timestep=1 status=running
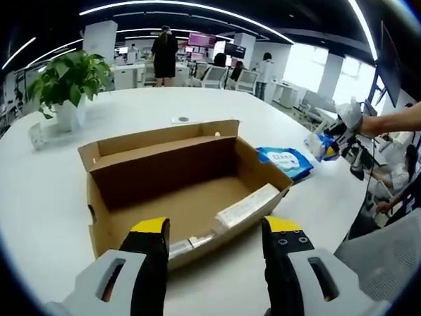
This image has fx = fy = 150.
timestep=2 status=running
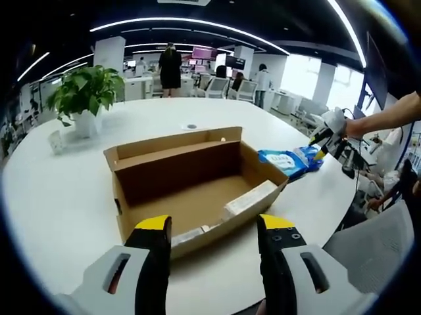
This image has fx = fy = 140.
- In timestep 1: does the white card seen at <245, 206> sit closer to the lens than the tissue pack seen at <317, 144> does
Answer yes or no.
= Yes.
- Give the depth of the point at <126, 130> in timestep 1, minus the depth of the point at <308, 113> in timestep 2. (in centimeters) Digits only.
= -281.9
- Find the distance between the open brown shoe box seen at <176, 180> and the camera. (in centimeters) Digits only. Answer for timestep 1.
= 27.8
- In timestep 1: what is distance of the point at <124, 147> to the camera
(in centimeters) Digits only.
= 32.0
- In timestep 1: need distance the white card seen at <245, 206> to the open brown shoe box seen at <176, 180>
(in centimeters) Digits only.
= 14.1
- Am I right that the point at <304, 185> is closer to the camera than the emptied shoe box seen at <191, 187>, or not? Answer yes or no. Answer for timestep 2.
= No.
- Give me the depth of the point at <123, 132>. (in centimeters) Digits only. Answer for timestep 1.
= 41.9
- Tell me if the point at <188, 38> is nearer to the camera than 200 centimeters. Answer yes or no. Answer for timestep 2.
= No.
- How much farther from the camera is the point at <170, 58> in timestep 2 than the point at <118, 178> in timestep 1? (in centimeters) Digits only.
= 190.7
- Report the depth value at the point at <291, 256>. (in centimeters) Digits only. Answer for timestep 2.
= 5.4
